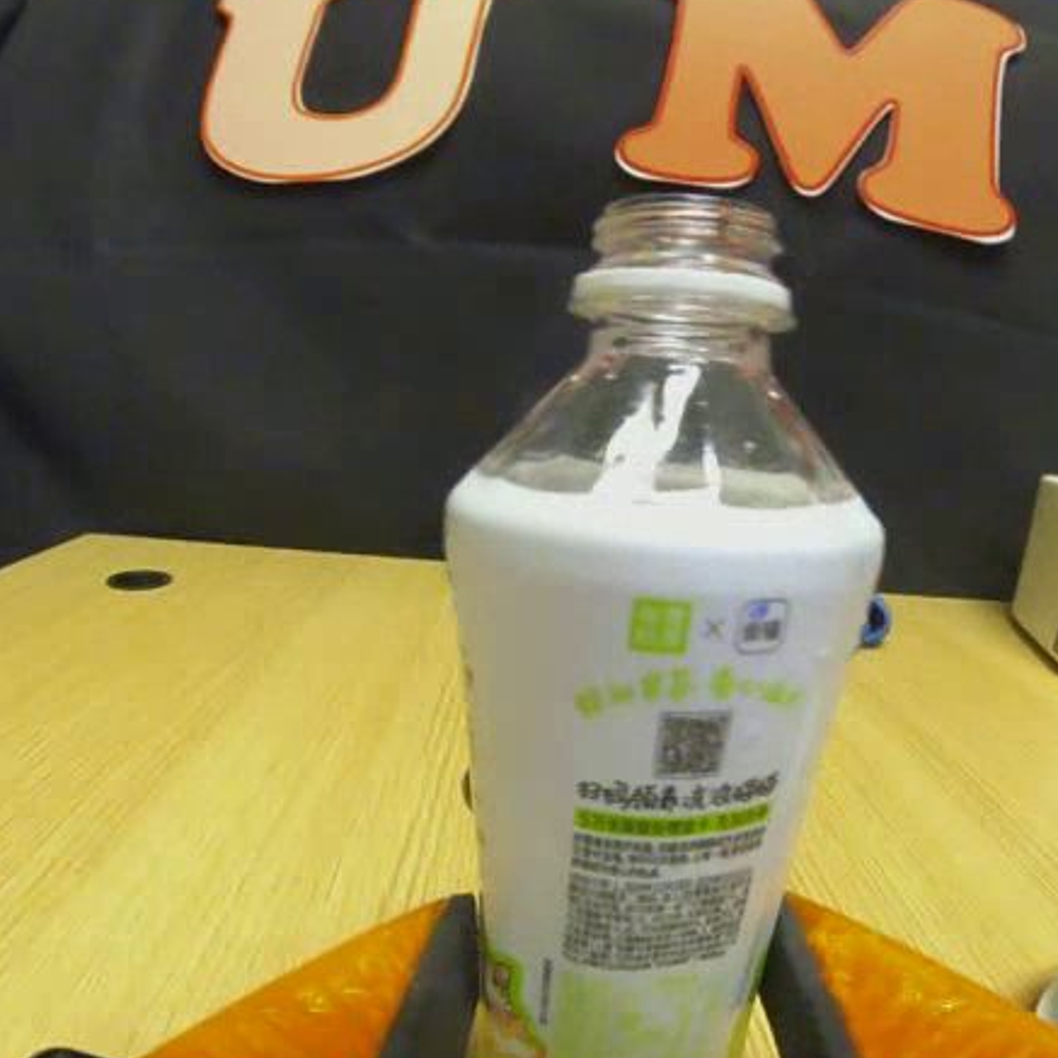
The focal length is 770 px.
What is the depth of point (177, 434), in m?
0.62
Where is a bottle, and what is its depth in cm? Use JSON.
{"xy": [662, 533], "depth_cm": 8.2}
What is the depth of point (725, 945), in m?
0.10
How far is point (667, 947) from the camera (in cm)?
9.9
